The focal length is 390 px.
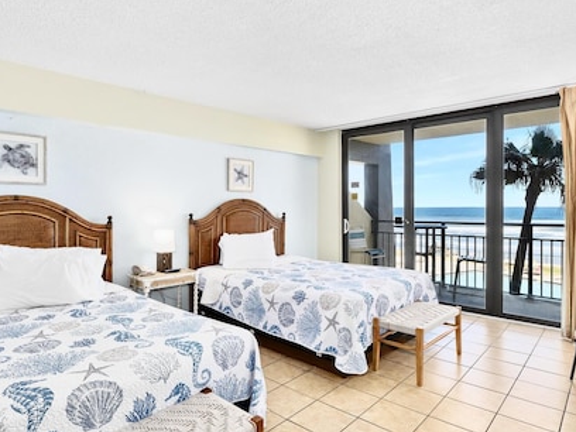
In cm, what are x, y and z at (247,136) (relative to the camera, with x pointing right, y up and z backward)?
(-51, 99, -472)

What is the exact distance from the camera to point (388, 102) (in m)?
4.18

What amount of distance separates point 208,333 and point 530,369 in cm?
262

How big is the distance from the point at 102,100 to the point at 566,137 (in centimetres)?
433

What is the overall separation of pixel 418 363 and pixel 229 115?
3.25 meters

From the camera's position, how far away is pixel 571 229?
3739 millimetres

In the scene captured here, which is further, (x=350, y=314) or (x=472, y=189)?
(x=472, y=189)

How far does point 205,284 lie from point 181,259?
47 centimetres

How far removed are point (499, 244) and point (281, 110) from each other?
283cm

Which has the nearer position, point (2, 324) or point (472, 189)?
point (2, 324)

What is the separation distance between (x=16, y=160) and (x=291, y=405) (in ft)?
9.30

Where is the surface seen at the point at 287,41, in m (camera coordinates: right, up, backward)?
(-0.01, 1.20, -2.61)

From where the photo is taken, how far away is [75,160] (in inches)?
133

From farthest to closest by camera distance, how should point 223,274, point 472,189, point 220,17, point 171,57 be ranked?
1. point 472,189
2. point 223,274
3. point 171,57
4. point 220,17

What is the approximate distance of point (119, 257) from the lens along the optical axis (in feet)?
12.1

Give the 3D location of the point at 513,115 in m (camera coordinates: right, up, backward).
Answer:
(2.41, 1.10, -4.25)

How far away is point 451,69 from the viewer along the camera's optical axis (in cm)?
320

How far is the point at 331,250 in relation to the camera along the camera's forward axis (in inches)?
229

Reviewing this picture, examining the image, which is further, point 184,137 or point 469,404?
point 184,137

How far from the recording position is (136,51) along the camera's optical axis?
273cm

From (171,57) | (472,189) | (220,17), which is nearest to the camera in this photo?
(220,17)

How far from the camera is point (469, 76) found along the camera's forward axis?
133 inches

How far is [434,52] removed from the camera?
9.32ft
